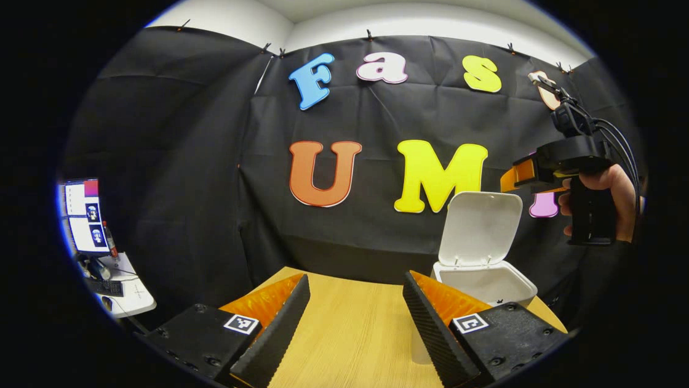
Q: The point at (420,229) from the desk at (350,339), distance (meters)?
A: 0.440 m
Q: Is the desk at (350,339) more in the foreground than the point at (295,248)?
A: yes
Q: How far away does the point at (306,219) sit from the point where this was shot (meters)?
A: 0.704 m
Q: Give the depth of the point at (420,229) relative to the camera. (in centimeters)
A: 59.5 cm
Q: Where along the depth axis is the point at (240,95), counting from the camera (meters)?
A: 0.654 m
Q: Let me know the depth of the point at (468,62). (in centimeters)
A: 54.0 cm
